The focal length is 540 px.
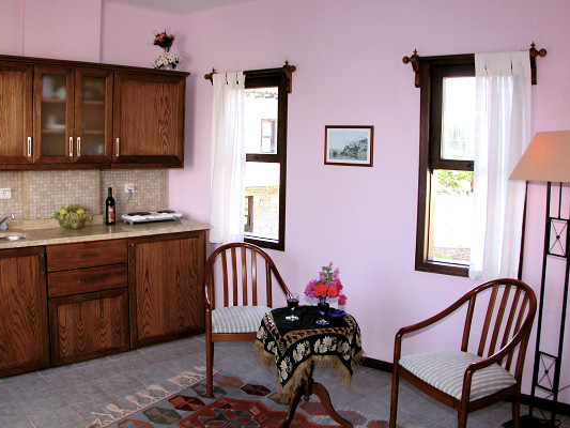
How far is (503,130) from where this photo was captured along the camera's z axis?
318 cm

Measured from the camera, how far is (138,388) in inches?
135

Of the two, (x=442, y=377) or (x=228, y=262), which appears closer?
(x=442, y=377)

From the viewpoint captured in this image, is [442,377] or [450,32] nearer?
[442,377]

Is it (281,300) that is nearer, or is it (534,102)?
(534,102)

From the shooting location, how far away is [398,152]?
142 inches

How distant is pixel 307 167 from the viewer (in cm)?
403

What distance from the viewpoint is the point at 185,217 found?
192 inches

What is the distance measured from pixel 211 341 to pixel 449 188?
1.84 m

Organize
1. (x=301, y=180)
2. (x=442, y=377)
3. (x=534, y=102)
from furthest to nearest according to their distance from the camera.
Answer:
(x=301, y=180)
(x=534, y=102)
(x=442, y=377)

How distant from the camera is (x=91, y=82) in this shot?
13.0 ft

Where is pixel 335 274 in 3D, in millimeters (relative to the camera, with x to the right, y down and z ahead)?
(282, 339, 3004)

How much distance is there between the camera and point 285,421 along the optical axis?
2.92 metres

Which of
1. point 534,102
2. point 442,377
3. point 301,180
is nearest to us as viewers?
point 442,377

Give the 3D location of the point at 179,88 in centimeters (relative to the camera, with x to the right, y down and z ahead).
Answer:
(-88, -104, 443)

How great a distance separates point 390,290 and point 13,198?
113 inches

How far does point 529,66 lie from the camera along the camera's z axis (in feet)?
10.1

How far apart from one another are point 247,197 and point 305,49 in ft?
4.25

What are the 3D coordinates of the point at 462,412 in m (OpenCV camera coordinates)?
(0.81, 0.91, 2.46)

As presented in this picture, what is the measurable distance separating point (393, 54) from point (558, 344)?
2.06m

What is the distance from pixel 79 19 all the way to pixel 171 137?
3.75 feet

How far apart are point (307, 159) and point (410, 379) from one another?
6.02 ft

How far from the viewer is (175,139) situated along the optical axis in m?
4.47
